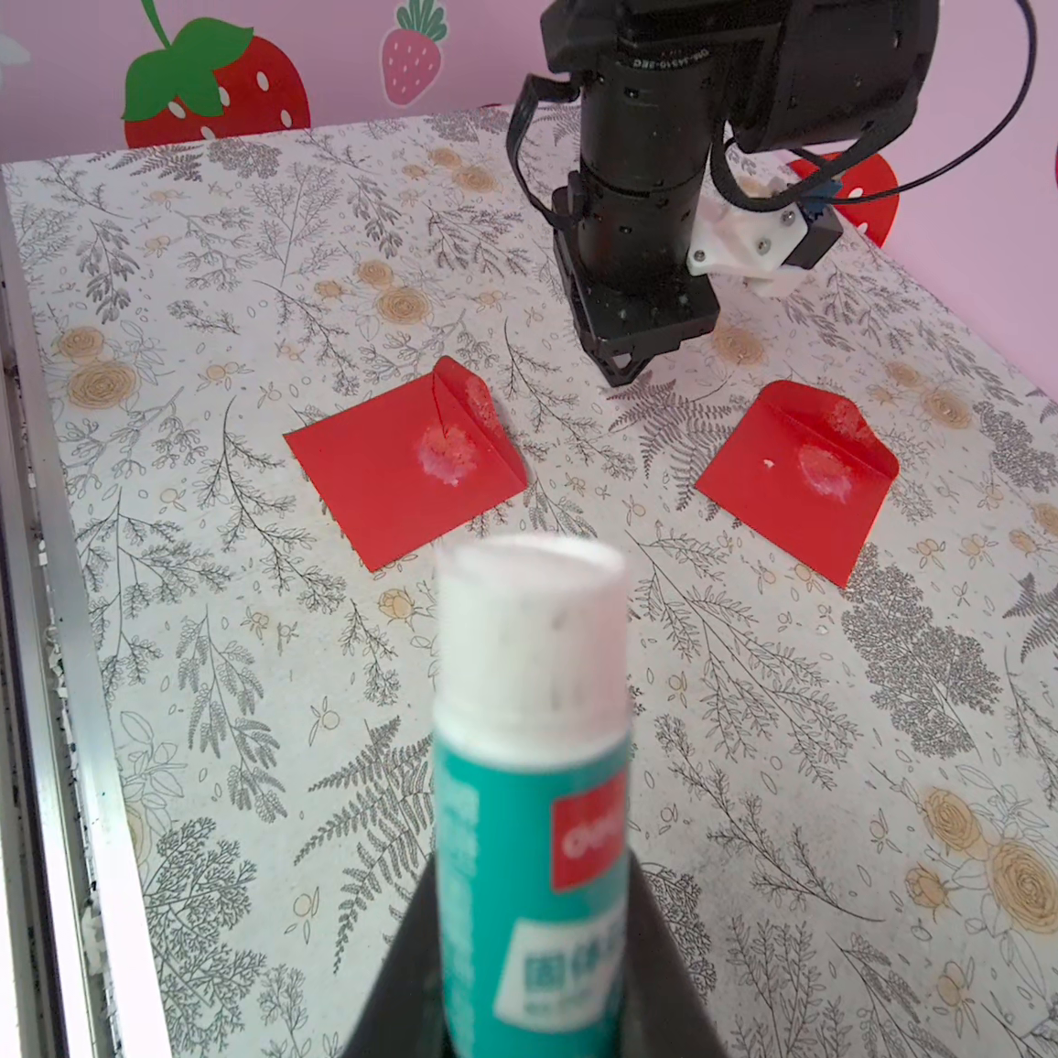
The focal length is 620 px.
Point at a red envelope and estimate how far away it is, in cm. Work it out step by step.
Pixel: (413, 463)
Edges: (328, 504), (496, 415)
Span in the image = √((496 - 328)² + (504 - 415)²) = 190 px
True span ≈ 11.2 cm
Distance = focal length · true span / span in the image = 620 · 11.2 / 190 = 36.5 cm
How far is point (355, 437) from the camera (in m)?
0.376
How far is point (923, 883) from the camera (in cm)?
28.6
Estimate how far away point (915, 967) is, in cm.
26.6
